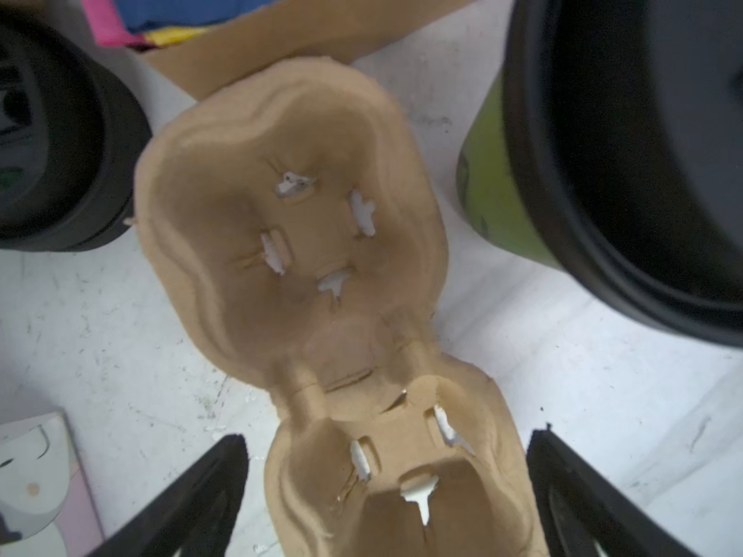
Input: Left or right: where is the cardboard box at (342, 29) relative to the jaws?
Output: Left
Input: Distance from the jaw tips to the cardboard box at (342, 29) along the approach axis?
Output: 9.0 centimetres
